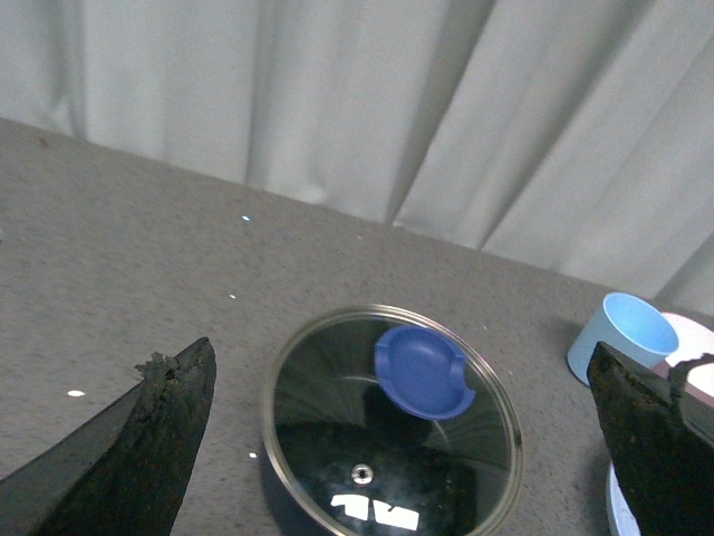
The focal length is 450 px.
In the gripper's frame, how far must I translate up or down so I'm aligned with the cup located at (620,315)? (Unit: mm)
199 mm down
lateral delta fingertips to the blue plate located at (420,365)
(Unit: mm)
27 mm to the right
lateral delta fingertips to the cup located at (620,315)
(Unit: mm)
265 mm to the right
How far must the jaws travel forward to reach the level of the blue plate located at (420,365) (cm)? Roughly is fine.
12 cm
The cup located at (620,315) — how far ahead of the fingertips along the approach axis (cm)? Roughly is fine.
30 cm
